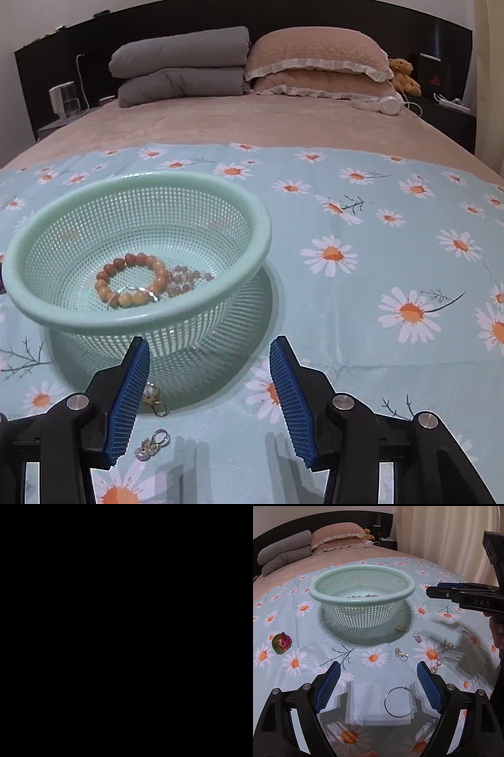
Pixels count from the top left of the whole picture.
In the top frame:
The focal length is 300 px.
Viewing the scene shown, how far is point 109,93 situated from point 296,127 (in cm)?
145.6

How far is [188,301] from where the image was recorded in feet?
0.490

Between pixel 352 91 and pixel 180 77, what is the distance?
2.451 feet

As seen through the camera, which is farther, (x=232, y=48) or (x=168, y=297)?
(x=232, y=48)

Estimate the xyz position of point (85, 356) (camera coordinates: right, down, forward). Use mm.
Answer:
(-130, 83, 204)

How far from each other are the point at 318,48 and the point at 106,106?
1.036 m

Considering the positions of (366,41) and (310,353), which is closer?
(310,353)

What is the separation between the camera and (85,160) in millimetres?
574

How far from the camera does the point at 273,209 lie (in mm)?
367

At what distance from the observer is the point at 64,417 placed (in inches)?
2.36

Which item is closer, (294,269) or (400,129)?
(294,269)

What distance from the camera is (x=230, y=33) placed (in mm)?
1093

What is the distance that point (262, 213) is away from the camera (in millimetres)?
225

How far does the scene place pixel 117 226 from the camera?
29.7cm

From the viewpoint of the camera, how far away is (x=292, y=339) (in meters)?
0.223

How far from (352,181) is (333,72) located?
987 mm

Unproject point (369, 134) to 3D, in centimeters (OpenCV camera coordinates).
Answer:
(30.3, -29.5, 68.7)
